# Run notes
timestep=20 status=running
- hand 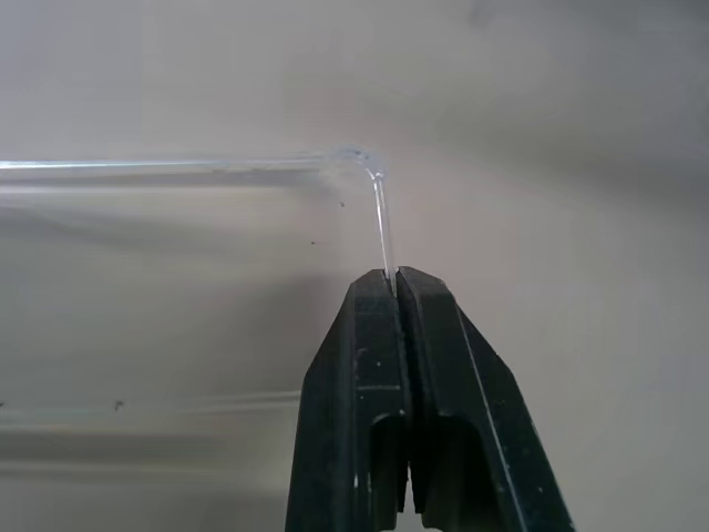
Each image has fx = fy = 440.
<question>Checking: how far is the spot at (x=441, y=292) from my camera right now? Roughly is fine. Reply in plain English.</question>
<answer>The spot at (x=441, y=292) sits 8 cm from the camera.</answer>
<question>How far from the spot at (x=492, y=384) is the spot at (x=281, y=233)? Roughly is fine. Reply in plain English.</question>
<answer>The vector from the spot at (x=281, y=233) to the spot at (x=492, y=384) has a length of 8 cm.</answer>
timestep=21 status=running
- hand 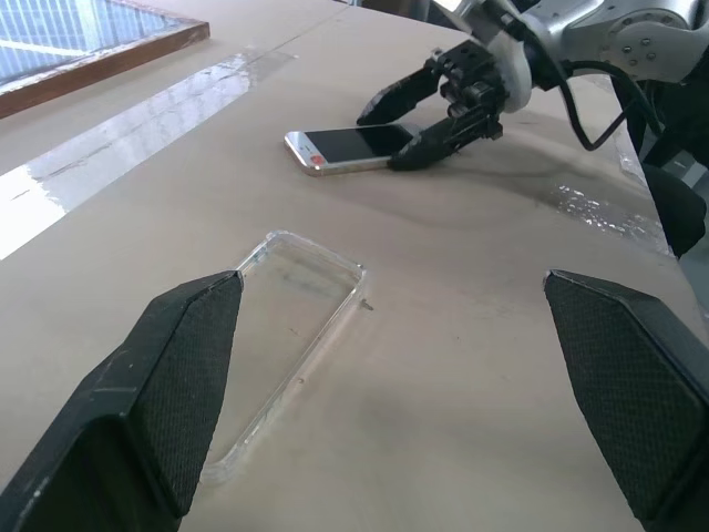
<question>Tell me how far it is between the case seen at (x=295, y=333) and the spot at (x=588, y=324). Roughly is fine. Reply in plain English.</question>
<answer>The estimated distance from the spot at (x=588, y=324) to the case seen at (x=295, y=333) is 13 cm.</answer>
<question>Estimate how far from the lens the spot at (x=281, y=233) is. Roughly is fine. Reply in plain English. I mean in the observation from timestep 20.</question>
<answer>The distance between the lens and the spot at (x=281, y=233) is 12 cm.</answer>
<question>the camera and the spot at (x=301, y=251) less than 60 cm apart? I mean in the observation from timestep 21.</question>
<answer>yes</answer>
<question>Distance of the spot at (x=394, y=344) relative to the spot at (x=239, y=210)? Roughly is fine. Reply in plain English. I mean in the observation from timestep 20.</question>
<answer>The spot at (x=394, y=344) lies at a distance from the spot at (x=239, y=210) of about 7 cm.</answer>
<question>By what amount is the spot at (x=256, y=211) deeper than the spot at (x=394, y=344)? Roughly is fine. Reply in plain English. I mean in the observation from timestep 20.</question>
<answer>Compared with the spot at (x=394, y=344), the spot at (x=256, y=211) is farther from the lens by 6 cm.</answer>
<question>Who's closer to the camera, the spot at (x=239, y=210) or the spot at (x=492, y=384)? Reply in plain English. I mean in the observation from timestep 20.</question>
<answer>Of the spot at (x=239, y=210) and the spot at (x=492, y=384), nearest the camera position is the spot at (x=492, y=384).</answer>
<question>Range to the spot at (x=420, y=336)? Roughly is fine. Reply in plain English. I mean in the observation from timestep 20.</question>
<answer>Along the camera's viewing axis, the spot at (x=420, y=336) is 7 cm out.</answer>
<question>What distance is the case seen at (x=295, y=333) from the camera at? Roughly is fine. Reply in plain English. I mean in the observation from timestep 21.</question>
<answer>From where the picture was taken, the case seen at (x=295, y=333) is about 19 cm away.</answer>
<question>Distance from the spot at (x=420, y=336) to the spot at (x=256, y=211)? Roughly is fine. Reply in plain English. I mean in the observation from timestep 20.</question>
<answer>The estimated distance from the spot at (x=420, y=336) to the spot at (x=256, y=211) is 7 cm.</answer>
